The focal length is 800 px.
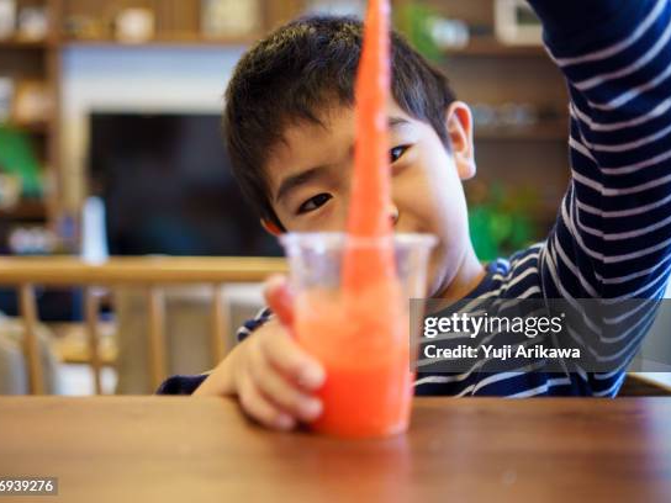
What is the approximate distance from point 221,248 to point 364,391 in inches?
170

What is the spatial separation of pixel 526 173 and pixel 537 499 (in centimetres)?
448

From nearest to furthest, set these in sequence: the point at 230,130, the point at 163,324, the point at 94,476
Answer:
1. the point at 94,476
2. the point at 230,130
3. the point at 163,324

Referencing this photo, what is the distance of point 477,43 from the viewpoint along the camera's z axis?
4.45 meters

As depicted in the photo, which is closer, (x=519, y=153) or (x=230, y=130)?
(x=230, y=130)

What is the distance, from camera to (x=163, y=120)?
4.62m

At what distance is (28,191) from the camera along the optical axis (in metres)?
4.54

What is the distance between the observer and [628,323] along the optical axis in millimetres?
731

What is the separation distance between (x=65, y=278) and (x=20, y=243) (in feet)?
10.1

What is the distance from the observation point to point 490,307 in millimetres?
820

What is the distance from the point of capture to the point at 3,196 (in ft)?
14.9

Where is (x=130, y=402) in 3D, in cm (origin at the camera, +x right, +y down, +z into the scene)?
(-12, 9, 47)

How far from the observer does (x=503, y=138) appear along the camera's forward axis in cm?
463

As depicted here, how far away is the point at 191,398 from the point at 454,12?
4416mm

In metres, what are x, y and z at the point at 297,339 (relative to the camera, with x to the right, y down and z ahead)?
(-0.02, 0.05, 0.43)

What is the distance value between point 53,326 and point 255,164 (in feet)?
12.1

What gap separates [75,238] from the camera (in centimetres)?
446

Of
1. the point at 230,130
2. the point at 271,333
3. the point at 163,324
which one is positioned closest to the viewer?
the point at 271,333

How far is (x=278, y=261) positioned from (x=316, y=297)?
151 centimetres

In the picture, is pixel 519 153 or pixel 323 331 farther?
pixel 519 153

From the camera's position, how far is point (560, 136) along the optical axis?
4494mm

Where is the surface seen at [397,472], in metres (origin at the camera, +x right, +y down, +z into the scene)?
(0.03, 0.10, 0.36)

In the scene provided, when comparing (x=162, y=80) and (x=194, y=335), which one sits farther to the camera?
(x=162, y=80)
